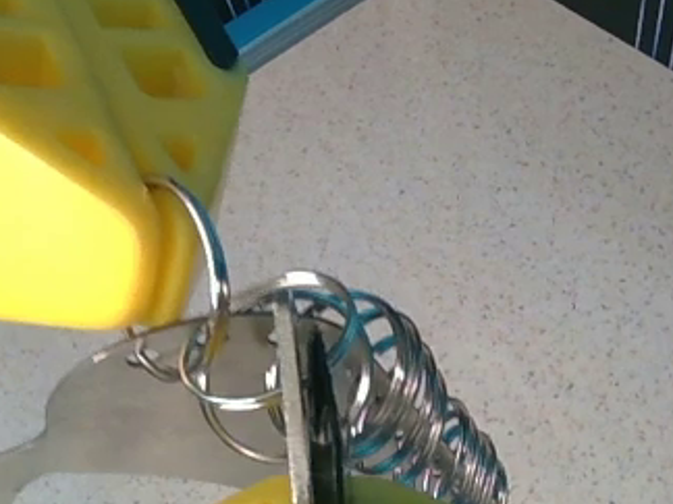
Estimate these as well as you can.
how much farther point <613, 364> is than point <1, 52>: 45.9 centimetres
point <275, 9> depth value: 86.8 centimetres
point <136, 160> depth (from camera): 9.4 centimetres
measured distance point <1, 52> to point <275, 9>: 80.9 centimetres
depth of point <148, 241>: 9.0 centimetres
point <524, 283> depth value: 60.2 centimetres
